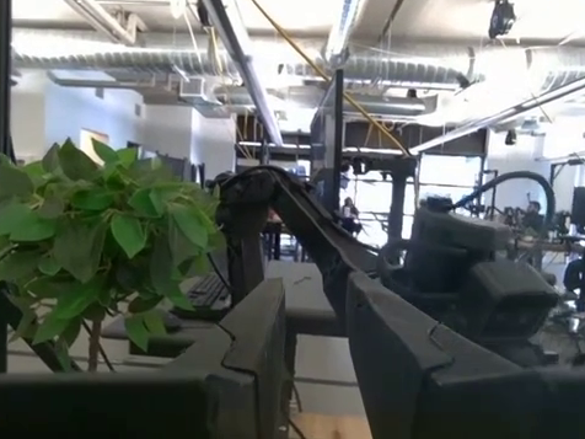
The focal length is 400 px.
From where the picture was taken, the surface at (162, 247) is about 0.31 metres away.
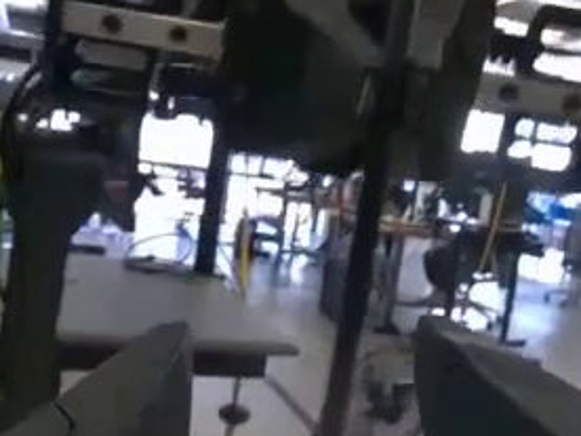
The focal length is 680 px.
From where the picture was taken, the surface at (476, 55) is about 0.19 metres away.
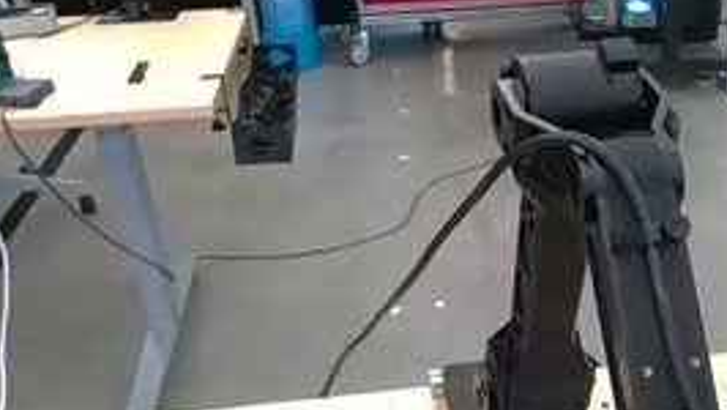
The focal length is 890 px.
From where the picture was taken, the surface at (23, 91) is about 1.96 metres away.
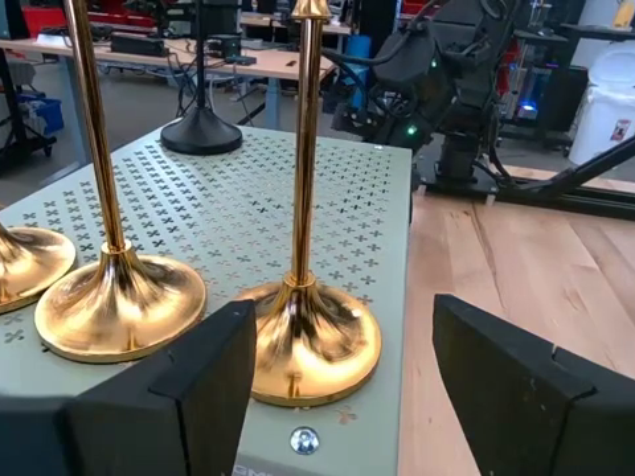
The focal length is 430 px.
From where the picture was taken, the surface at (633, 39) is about 3.21 metres away.
